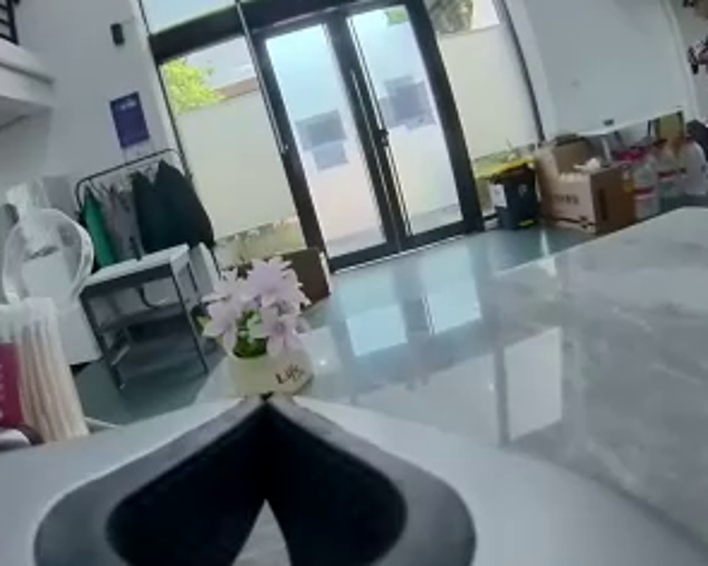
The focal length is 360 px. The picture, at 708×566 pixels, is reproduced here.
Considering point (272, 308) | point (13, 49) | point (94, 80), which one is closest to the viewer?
point (272, 308)

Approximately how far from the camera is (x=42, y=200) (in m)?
2.166

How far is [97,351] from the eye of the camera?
8.123 feet

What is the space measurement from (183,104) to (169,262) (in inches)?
69.43

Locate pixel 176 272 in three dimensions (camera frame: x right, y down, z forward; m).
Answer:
(-1.011, -0.040, 1.920)

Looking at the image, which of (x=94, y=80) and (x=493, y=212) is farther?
(x=493, y=212)

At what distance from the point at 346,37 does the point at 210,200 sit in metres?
1.943

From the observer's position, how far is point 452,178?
331.5 cm

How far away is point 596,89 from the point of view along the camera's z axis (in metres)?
3.003

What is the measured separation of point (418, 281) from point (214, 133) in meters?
2.131

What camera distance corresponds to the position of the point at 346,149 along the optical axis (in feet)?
10.113

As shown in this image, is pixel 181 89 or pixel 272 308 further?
pixel 181 89

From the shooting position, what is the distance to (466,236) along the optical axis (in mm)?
3437

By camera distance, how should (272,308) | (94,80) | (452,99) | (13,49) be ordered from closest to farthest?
(272,308) < (13,49) < (94,80) < (452,99)

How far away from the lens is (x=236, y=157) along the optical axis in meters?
2.930

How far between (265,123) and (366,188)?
1.076 m

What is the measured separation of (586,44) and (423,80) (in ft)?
5.601

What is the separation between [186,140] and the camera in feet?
9.188

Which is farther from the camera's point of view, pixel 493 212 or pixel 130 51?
pixel 493 212

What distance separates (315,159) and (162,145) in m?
1.339

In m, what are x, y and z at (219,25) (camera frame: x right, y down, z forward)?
(-1.102, -2.253, 2.514)

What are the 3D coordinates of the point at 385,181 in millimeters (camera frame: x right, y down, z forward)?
(298, -902, 3202)

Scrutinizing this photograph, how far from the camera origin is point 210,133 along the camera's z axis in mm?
2827
